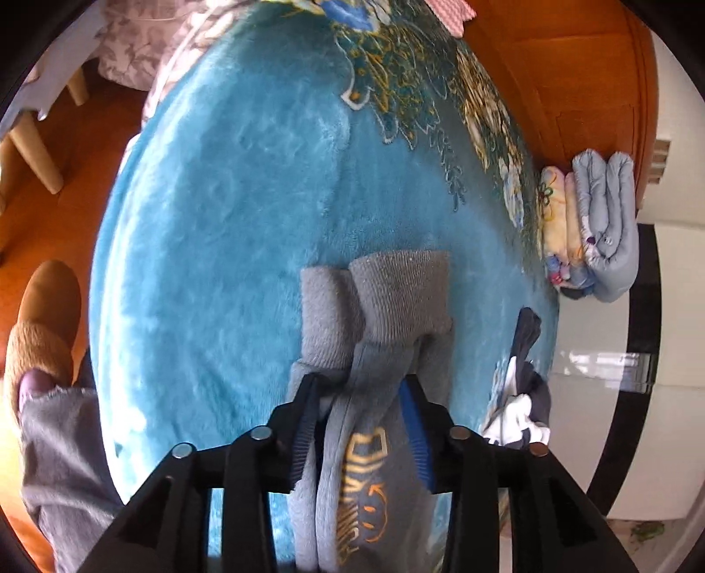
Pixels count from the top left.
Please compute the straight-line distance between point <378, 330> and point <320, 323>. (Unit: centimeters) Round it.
3
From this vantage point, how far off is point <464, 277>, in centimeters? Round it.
29
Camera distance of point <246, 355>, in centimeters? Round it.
12
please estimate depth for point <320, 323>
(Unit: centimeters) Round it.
13
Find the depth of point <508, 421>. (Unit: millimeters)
381
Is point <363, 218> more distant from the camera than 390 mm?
nope
